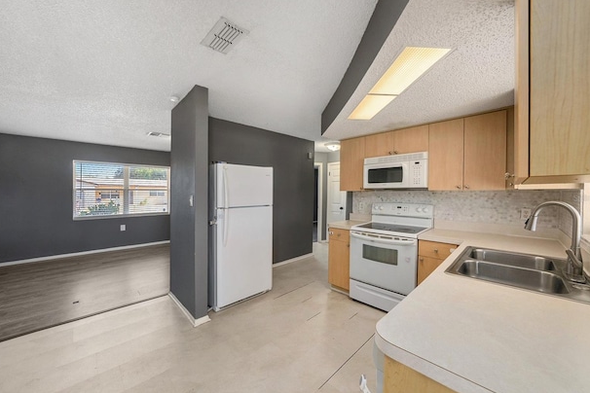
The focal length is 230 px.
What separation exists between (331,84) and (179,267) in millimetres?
2672

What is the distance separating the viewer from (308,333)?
7.41ft

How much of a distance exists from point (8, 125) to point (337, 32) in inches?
209

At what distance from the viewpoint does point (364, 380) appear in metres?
0.75

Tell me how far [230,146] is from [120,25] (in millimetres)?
2021

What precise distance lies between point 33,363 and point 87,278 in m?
2.10

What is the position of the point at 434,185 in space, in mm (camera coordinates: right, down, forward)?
(1547, -122, 2574)

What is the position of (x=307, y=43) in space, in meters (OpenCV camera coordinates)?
(0.09, -1.08, 1.66)

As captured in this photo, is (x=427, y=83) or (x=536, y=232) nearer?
(x=427, y=83)

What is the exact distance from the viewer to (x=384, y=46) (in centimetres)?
126

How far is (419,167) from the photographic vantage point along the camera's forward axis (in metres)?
2.65

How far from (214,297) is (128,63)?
7.91ft

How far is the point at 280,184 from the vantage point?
4.27m

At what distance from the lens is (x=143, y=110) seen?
3060mm

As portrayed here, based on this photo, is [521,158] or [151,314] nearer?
[521,158]

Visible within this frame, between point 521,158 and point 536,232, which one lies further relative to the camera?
point 536,232

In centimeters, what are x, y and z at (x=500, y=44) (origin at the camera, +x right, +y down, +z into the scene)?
(107, -79, 120)

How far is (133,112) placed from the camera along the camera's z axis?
314cm

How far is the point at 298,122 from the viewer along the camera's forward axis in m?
3.53

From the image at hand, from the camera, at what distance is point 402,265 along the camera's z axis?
8.02 feet

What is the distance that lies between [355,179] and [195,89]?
2237mm

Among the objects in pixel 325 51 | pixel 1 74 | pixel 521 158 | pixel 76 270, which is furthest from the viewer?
pixel 76 270

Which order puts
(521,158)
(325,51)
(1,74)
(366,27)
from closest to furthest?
(521,158) → (366,27) → (325,51) → (1,74)
